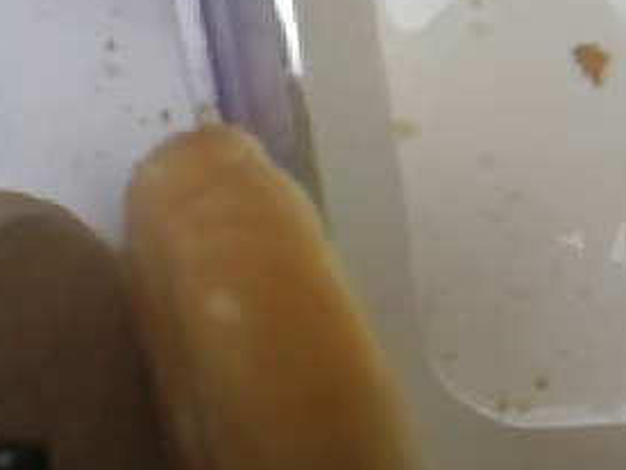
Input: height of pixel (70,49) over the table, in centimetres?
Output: about 0.0 cm
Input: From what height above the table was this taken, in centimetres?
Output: about 17.4 cm
